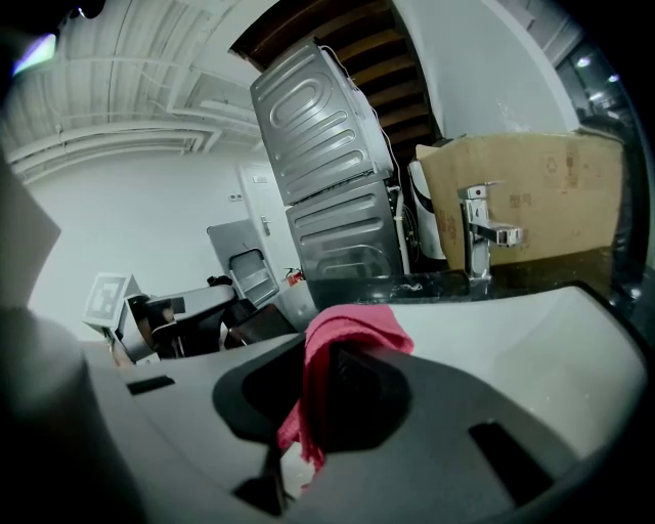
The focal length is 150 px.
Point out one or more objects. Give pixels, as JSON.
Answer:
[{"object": "cloth", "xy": [344, 333]}]

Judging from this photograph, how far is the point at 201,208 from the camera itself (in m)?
1.62

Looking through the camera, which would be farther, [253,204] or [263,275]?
[253,204]

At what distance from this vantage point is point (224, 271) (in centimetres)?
163.0

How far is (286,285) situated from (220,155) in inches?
89.24

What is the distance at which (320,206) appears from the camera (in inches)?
26.28

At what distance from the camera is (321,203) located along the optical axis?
659 millimetres

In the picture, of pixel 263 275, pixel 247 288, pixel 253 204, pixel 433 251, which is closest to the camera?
pixel 433 251

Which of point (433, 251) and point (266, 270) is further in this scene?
point (266, 270)

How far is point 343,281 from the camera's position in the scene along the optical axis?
42.3cm

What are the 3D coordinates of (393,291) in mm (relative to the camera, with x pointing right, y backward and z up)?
(155, -301, -64)

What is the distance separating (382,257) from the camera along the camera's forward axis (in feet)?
2.00

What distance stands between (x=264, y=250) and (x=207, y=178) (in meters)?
1.33

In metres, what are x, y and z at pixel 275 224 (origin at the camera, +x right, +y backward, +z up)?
(-0.760, -2.612, 0.629)

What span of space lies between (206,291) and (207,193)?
7.376 feet

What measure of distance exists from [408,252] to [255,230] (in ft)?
6.58

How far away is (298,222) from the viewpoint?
763 millimetres

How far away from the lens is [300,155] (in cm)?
62.1
